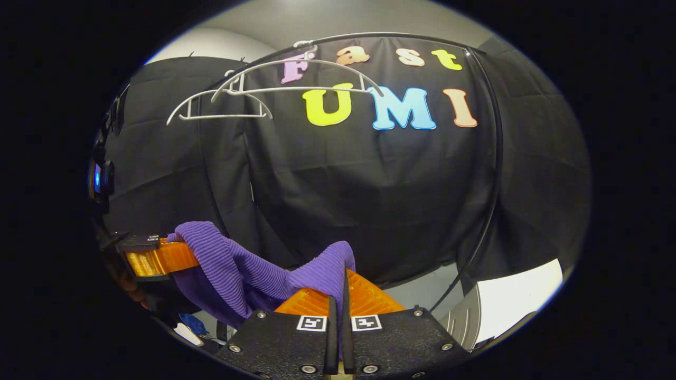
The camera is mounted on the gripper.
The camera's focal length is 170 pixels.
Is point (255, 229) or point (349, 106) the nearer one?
point (349, 106)
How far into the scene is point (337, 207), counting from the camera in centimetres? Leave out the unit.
84.4
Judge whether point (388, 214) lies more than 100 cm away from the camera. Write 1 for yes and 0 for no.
0
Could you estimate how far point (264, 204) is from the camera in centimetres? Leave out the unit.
97.4
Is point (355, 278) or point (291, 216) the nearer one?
point (355, 278)
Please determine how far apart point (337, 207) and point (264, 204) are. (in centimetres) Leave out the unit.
46.9
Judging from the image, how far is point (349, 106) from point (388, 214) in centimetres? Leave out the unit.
66.9
